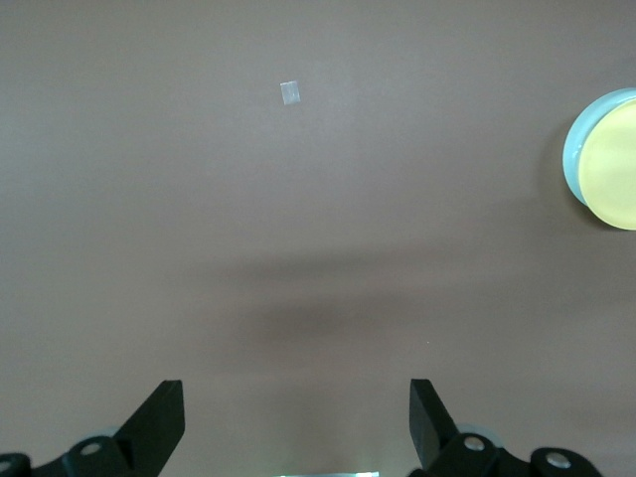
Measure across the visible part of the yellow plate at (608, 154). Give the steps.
True size ≈ 15.1 cm
Opposite edges: (607, 115), (607, 222)
Size in pixels = 222 - 115 = 107 px
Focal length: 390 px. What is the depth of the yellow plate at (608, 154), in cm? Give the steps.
Depth = focal length × true size / size in pixels = 390 × 15.1 / 107 = 55.0 cm
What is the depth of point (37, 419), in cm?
67.3
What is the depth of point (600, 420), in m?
0.65
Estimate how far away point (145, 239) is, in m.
0.60
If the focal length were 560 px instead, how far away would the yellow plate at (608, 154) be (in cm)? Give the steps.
Depth = focal length × true size / size in pixels = 560 × 15.1 / 107 = 79.0 cm
